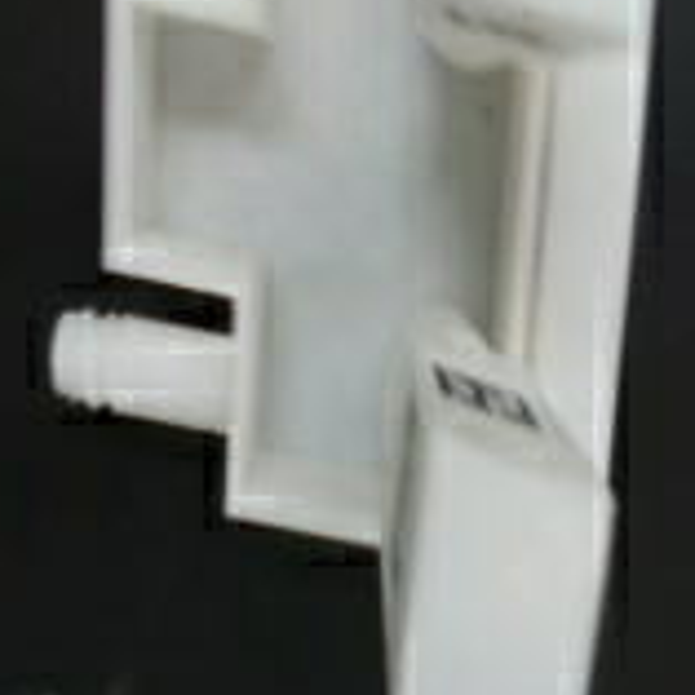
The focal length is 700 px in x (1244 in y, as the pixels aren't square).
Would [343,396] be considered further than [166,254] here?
Yes

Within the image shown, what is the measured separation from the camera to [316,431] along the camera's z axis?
200mm

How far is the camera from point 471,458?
0.365 ft

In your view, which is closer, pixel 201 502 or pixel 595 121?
pixel 595 121

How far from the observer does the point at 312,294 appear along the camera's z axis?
196 millimetres

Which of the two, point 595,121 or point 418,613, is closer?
point 418,613

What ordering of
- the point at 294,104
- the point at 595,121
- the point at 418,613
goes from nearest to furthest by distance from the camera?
the point at 418,613 → the point at 595,121 → the point at 294,104

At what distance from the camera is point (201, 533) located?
20.5cm

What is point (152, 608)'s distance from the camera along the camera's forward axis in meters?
0.208

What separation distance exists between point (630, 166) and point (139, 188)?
121 millimetres

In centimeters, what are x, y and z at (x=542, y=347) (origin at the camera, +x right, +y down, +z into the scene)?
(4.8, 0.0, 17.0)

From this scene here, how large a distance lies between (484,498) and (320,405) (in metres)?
0.093

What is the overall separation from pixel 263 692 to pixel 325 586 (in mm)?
27

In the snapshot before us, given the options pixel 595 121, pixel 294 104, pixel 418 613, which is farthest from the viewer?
pixel 294 104

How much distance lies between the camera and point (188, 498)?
0.204 meters

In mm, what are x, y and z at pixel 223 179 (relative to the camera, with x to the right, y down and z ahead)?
(-34, -26, 194)

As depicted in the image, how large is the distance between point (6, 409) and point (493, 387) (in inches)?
5.42

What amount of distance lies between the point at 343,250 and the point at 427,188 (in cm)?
2.5

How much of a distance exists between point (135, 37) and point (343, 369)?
0.072 meters

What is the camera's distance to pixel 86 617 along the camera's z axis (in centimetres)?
20.9

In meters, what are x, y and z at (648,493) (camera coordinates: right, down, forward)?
(0.089, 0.024, 0.201)

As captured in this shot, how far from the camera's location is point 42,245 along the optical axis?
19.8 cm

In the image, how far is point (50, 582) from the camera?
208 mm
